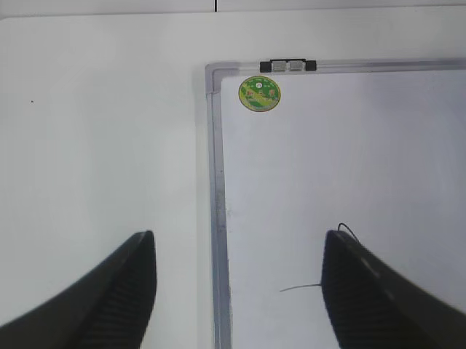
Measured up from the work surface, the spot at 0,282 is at 0.0cm.
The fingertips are 27.0cm off the work surface.
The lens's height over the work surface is 39.4cm.
